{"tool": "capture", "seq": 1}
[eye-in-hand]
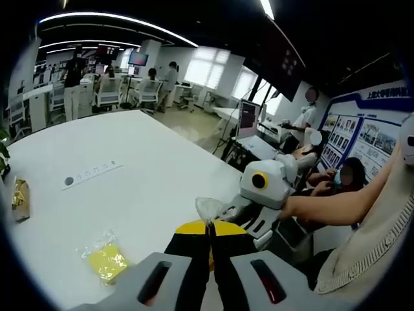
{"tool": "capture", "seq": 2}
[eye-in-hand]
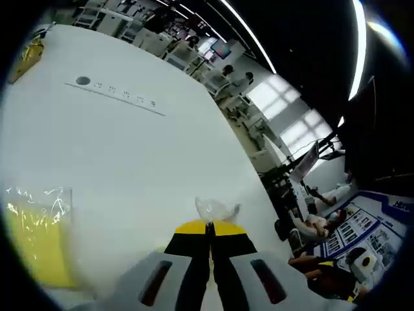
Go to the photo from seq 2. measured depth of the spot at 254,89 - 5.0 m
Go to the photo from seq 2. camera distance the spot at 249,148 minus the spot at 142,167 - 3.7 m
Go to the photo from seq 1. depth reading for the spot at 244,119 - 0.8 m
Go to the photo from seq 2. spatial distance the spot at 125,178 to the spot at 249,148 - 3.9 m
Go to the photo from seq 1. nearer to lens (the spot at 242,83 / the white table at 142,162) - The white table at 142,162
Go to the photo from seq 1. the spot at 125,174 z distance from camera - 0.4 m
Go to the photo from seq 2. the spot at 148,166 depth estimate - 0.2 m
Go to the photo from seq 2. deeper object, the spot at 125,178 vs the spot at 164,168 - The spot at 164,168
